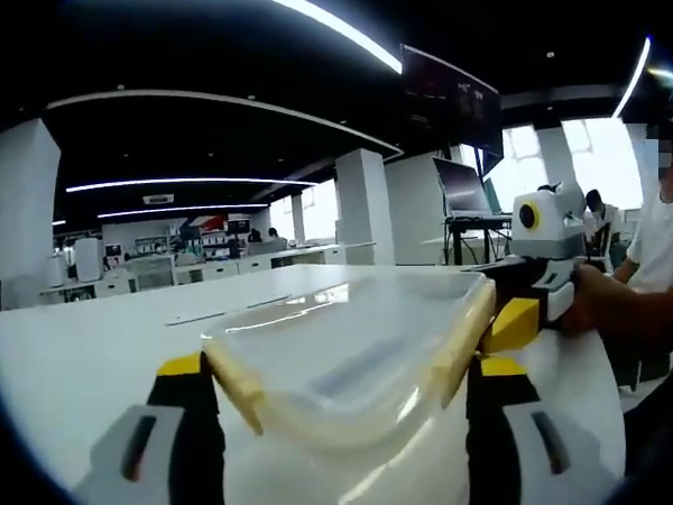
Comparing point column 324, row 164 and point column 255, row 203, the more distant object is point column 255, row 203.
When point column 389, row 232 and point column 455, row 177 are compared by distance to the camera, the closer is point column 455, row 177.
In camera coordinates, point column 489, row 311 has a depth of 0.4 feet.
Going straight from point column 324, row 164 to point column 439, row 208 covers 8.5 feet.
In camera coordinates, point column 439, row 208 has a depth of 14.3 feet.
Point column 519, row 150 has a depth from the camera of 10.4 feet.
